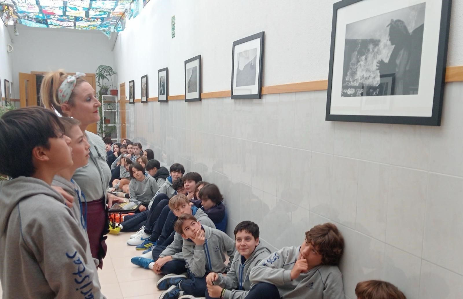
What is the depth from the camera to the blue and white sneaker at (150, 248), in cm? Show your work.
Edges: (143, 254), (156, 243)
True size parallel to the image plane ≈ 20.0 cm
Apparent size = √((156 − 143)² + (254 − 243)²) = 17 px
Focal length ≈ 370 px
Distance from the camera = focal length × true size ÷ apparent size = 370 × 20.0 ÷ 17 = 435.3 cm
